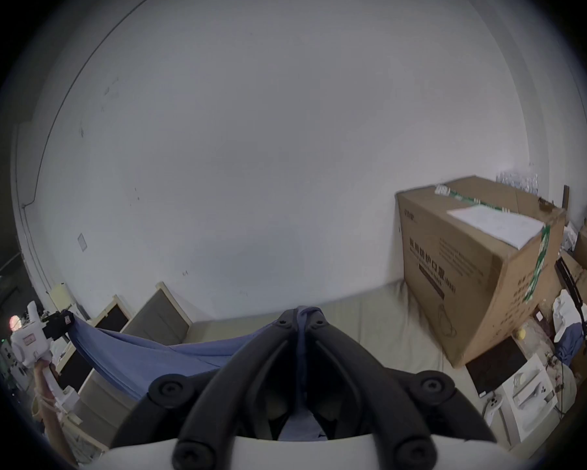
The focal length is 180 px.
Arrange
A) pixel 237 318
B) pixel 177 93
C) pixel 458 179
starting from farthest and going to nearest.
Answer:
pixel 237 318 → pixel 458 179 → pixel 177 93

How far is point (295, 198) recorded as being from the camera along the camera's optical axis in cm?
80.8

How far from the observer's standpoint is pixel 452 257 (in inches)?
16.34

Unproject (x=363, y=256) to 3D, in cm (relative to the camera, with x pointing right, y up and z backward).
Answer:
(35.4, -11.2, -89.3)

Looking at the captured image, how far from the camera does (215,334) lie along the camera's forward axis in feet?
3.254

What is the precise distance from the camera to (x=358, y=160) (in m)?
0.723

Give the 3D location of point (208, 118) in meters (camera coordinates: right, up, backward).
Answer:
(-0.394, 0.531, -0.683)

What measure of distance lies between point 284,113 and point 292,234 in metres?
0.543

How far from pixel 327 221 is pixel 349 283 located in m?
0.377

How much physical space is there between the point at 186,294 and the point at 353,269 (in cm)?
107.1

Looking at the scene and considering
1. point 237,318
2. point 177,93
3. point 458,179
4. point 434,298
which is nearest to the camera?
point 434,298

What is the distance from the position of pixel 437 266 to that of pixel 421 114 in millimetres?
678

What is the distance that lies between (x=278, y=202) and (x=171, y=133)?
66.1cm

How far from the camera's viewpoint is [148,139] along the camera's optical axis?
712mm

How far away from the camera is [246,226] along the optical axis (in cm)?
87.1

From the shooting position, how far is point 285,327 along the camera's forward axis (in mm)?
83

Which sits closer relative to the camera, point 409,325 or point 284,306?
point 409,325

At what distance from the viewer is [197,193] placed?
823 millimetres

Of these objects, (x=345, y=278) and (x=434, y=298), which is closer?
(x=434, y=298)

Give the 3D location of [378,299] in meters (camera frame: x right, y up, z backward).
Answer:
(0.445, -0.338, -0.863)

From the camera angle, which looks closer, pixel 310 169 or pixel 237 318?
pixel 310 169

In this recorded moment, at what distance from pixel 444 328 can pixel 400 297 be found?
33.4cm

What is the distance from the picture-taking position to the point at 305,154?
732 millimetres
